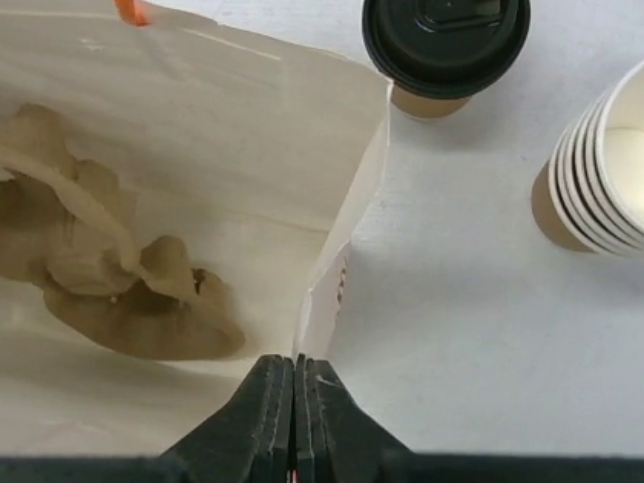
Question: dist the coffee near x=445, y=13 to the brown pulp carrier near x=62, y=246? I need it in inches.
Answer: 9.0

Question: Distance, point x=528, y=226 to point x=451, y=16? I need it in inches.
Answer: 6.0

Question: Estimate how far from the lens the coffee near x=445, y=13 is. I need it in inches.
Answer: 12.6

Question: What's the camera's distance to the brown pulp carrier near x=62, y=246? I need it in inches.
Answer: 11.5

